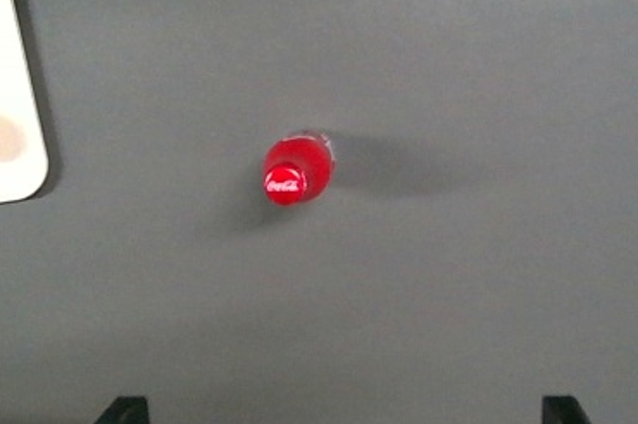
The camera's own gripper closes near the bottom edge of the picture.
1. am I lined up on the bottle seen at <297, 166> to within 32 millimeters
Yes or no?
No.
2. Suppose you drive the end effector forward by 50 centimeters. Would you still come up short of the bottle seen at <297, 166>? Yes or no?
No.
